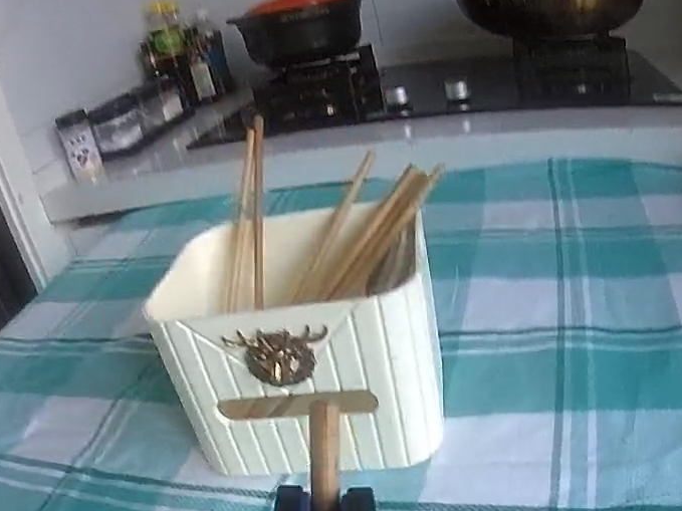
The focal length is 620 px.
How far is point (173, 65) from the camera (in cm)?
117.5
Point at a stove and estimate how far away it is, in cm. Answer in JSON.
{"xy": [567, 72], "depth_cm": 80.8}
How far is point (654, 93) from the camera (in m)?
0.714
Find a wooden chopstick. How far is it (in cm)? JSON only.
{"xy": [338, 218], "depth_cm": 40.8}
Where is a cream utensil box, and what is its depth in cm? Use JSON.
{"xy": [238, 366], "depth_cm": 34.1}
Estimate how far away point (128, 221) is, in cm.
86.7
